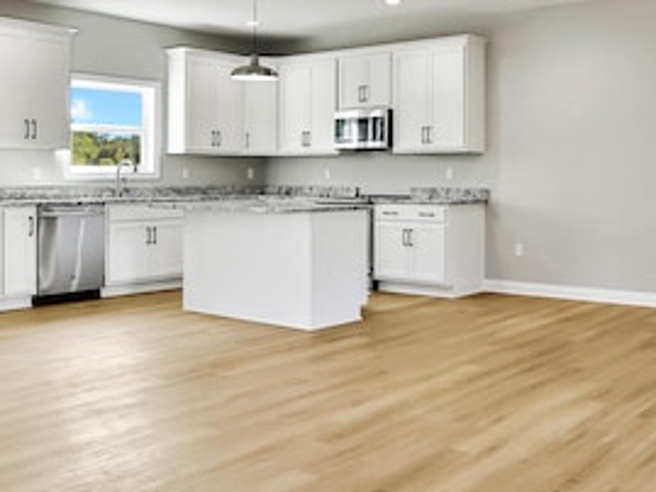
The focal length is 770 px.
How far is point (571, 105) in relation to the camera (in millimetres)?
6603

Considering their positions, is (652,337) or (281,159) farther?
(281,159)

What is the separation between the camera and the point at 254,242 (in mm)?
6075

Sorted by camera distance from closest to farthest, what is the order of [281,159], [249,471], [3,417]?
1. [249,471]
2. [3,417]
3. [281,159]

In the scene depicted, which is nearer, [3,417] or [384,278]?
[3,417]

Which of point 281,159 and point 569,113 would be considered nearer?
point 569,113

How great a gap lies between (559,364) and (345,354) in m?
1.32

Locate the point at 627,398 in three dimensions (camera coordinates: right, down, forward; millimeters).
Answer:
(1499, 770, 3721)

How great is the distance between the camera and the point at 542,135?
6852 mm

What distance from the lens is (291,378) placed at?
173 inches

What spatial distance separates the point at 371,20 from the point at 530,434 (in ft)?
17.6

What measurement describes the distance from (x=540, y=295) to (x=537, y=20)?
2.57 meters

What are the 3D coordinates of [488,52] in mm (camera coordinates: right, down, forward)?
(1558, -1882, 7211)

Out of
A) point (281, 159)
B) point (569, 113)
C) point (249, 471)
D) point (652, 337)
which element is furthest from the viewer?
point (281, 159)

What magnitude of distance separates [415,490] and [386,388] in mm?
1308

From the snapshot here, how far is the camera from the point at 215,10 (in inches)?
295

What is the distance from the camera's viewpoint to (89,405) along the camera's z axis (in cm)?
412

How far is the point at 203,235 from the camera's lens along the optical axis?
21.4 feet

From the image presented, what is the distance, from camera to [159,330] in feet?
19.5

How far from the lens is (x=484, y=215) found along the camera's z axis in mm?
7354

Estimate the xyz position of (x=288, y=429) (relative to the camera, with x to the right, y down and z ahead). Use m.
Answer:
(-0.14, 0.79, 3.55)

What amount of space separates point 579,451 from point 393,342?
2.24 meters

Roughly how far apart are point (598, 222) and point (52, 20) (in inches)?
208
